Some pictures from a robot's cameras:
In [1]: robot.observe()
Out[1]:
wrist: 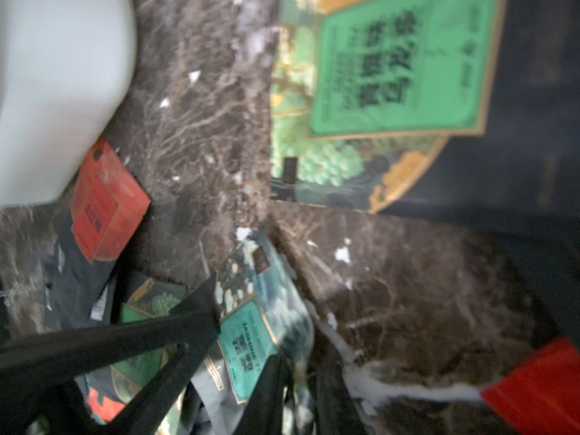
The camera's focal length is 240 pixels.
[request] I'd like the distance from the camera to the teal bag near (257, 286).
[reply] It's 4.1 inches away.
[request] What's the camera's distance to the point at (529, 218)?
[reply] Looks like 2.1 inches.
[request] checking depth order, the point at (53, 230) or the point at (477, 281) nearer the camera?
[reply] Looks like the point at (477, 281).
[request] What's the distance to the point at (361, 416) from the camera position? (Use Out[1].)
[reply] It's about 3.5 inches away.
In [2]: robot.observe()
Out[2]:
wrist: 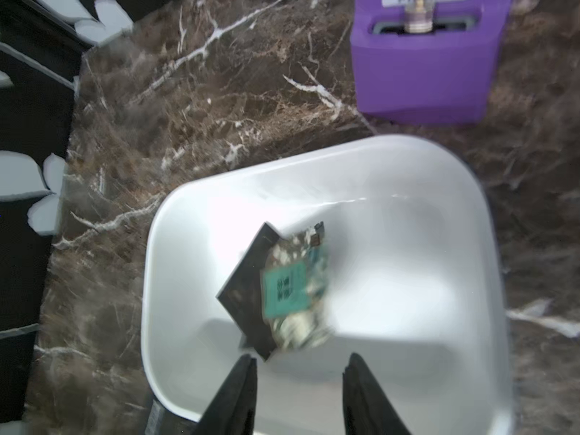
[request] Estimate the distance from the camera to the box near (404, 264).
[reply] It's roughly 6.9 inches from the lens.
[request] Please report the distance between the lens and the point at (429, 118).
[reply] Depth: 7.1 inches.
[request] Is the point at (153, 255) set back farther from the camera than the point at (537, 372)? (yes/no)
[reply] yes
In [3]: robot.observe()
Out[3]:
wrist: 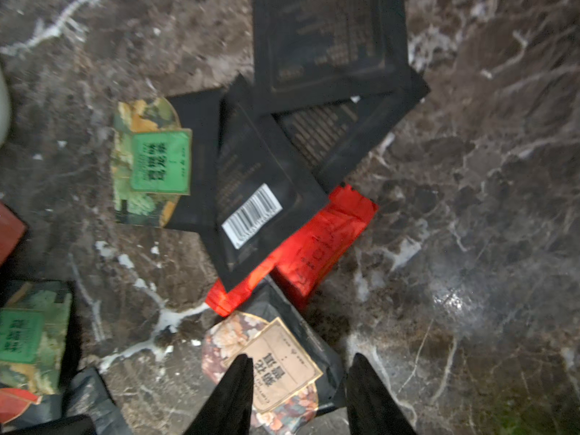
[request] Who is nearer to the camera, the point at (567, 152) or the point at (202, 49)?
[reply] Should be the point at (567, 152).
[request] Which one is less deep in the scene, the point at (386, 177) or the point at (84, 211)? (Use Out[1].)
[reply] It looks like the point at (386, 177) is nearer.
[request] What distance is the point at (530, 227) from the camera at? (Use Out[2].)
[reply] The camera is 5.9 inches from the point at (530, 227).
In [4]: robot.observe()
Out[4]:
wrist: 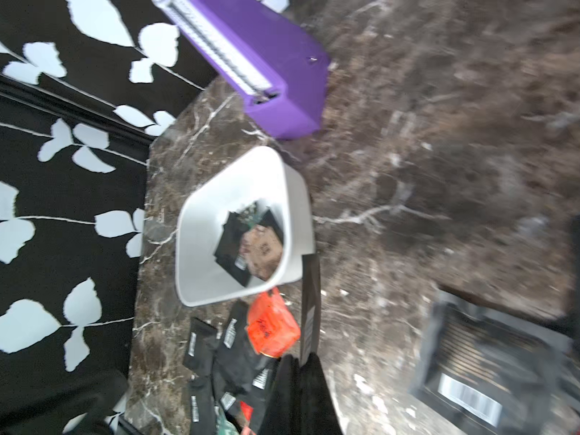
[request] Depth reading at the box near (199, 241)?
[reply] 16.5 inches or so.
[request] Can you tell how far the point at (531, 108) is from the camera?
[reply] Depth: 7.4 inches.
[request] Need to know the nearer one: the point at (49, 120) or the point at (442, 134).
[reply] The point at (442, 134), I think.
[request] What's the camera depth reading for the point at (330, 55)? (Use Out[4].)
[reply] About 13.3 inches.
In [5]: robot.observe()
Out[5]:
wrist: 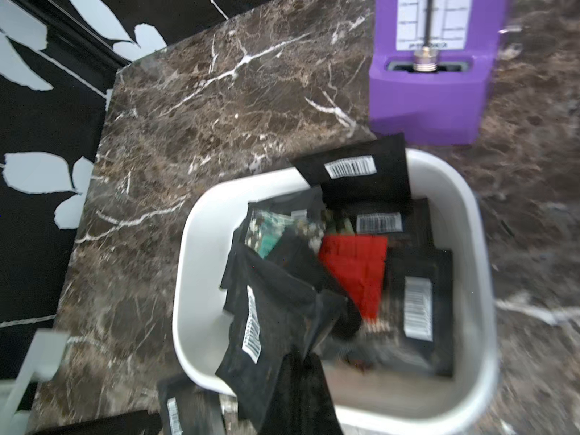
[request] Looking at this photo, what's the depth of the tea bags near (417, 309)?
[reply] 6.4 inches or so.
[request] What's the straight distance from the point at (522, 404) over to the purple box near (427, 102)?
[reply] About 8.2 inches apart.
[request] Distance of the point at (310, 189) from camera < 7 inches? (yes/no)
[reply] no
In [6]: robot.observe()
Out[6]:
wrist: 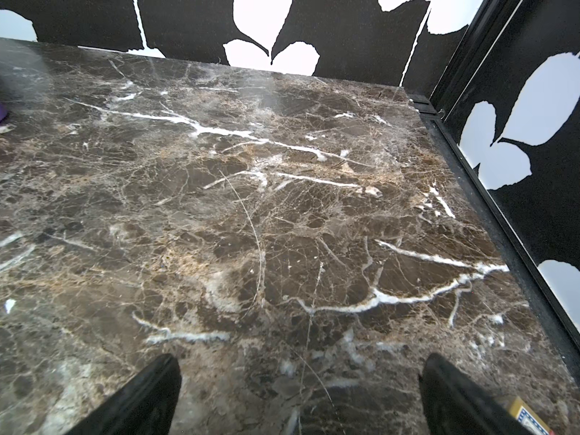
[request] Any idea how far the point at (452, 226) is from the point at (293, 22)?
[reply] Approximately 12.3 inches.
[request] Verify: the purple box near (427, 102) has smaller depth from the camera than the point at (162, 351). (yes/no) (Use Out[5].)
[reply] yes
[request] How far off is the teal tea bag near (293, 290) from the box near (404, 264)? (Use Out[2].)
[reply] 3.4 inches or so.
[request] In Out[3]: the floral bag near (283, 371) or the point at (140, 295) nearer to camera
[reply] It looks like the floral bag near (283, 371) is nearer.
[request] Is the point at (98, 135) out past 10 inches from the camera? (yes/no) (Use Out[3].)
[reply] no
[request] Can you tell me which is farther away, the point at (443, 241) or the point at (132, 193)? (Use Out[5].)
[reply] The more distant is the point at (132, 193).
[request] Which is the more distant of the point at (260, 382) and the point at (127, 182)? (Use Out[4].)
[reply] The point at (127, 182) is further away.
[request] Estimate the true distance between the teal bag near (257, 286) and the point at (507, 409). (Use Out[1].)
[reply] Looks like 3.3 inches.
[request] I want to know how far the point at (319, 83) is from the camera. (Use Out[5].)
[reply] It's roughly 11.6 inches from the lens.
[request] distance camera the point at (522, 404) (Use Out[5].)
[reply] Close to 6.3 inches.
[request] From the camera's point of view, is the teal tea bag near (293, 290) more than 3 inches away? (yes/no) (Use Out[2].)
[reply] yes
